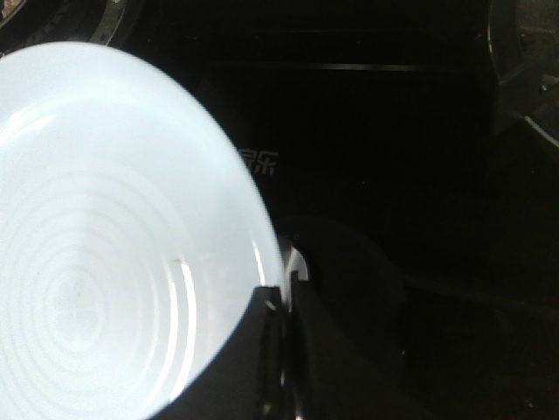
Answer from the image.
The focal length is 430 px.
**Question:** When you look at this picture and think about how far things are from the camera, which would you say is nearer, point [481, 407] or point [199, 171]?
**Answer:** point [199, 171]

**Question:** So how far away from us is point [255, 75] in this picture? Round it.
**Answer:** 11 inches

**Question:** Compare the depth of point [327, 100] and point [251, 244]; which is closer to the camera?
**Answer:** point [251, 244]

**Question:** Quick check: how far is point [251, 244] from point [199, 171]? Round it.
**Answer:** 1 inch

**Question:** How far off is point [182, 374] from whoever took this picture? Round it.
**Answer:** 5 inches

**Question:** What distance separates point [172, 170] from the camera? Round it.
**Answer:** 6 inches

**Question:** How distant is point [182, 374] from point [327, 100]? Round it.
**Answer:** 7 inches

